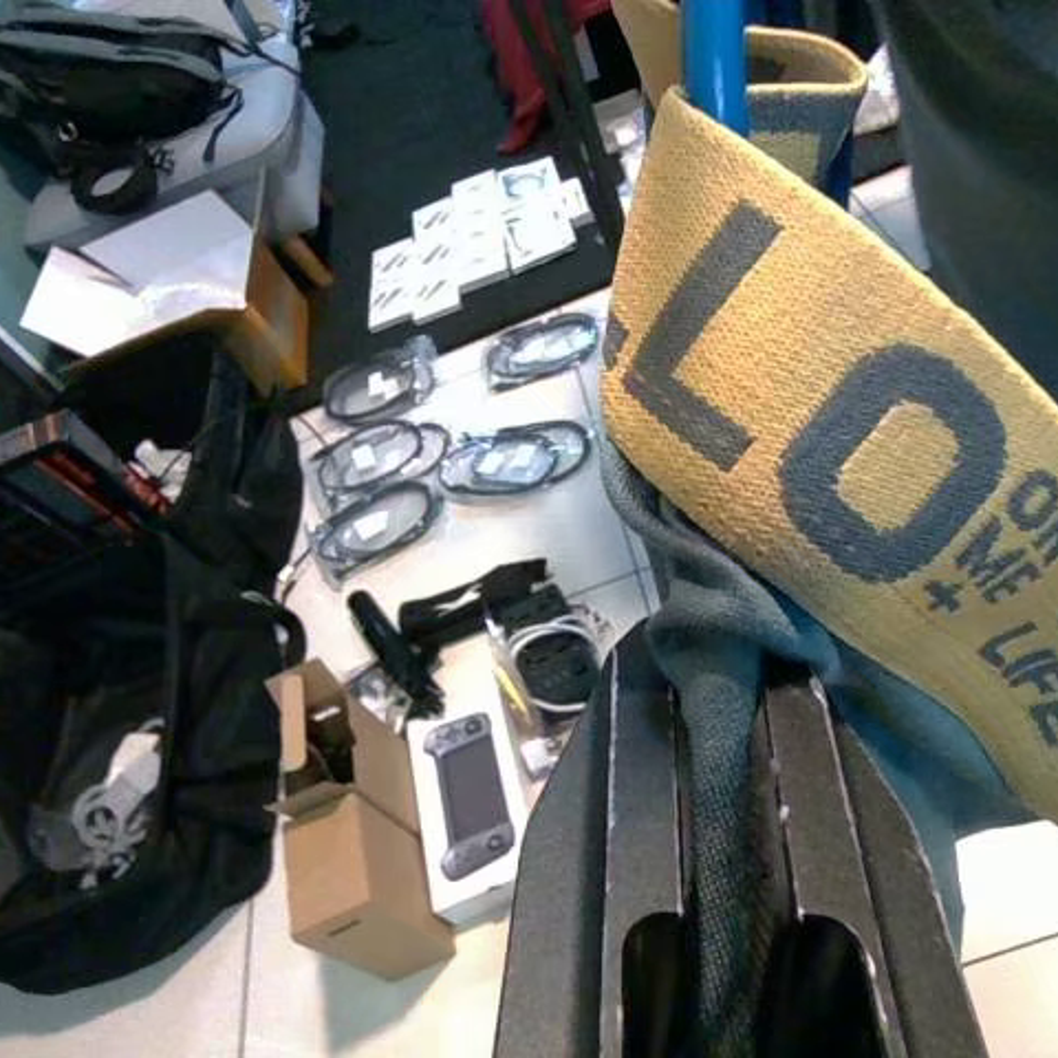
**What is the distance between the blue bar at column 708, row 87 and the small brown cardboard box at column 360, row 909, measured point to point in cm?**
approx. 85.3 cm

**What's the actual width across the small brown cardboard box at column 360, row 909 in cm?**
approx. 13.6 cm

